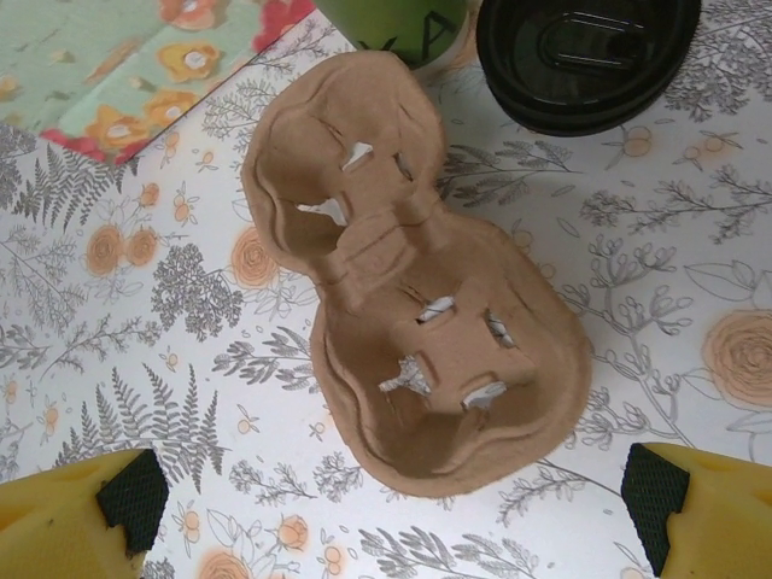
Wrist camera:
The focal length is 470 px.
Prompt: How far the fingers are from the black lid, in centimeters? Leave out the unit.
Response: 20.6

Prompt: How far the fingers are from the brown moulded-pulp carrier tray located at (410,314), in centimeters? Leave out the unit.
Response: 14.5

